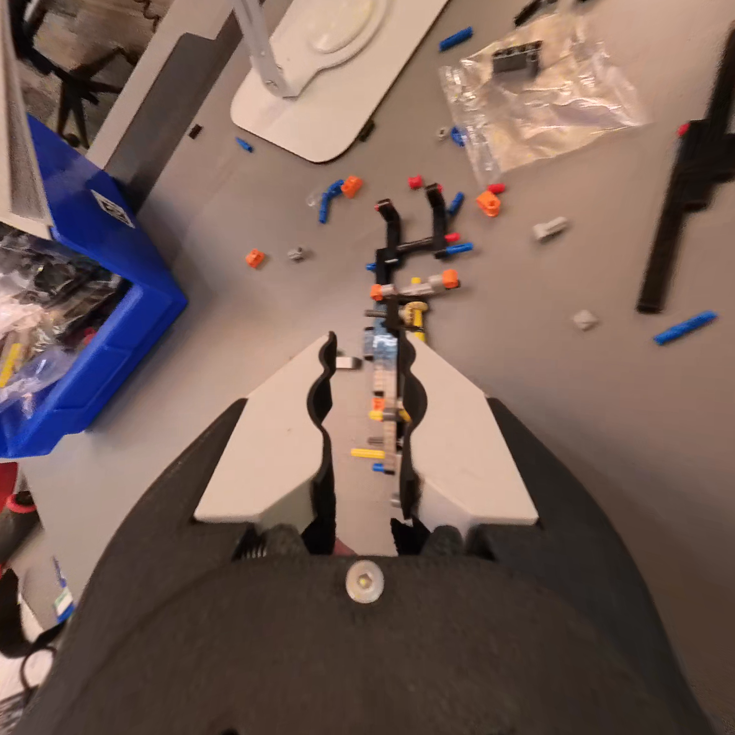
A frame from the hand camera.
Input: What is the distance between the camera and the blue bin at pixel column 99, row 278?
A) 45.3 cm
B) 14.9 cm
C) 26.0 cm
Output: C
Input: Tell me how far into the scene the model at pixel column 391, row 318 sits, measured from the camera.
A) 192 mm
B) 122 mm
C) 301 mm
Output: A
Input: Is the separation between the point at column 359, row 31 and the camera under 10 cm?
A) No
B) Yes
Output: A
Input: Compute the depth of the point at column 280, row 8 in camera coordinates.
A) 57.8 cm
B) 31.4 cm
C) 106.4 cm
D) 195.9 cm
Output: B
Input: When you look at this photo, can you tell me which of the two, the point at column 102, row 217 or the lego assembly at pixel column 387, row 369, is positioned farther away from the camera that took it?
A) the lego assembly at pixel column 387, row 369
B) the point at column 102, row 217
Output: B
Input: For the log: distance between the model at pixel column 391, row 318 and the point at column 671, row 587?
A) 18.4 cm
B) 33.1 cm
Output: A
